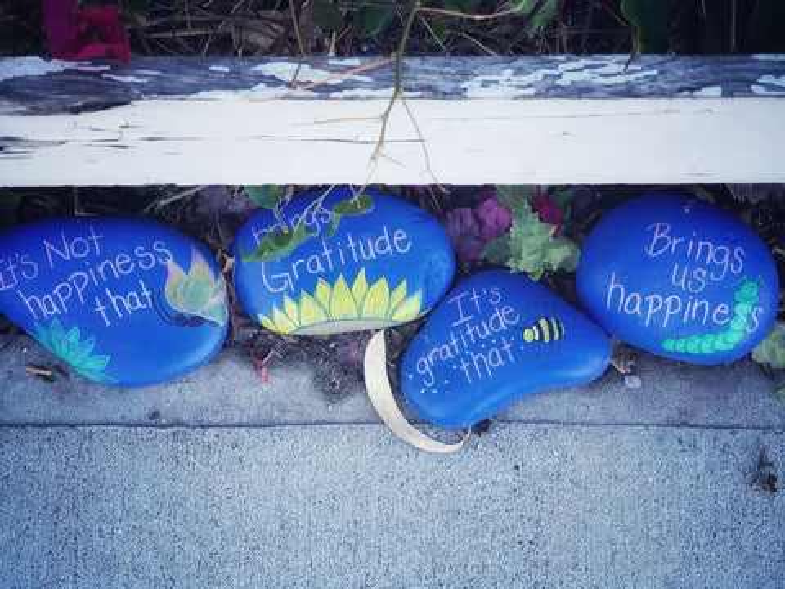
Question: Guess the length of the blue painted rock seen at (344, 265). (Unit: cm)
Answer: 11.0

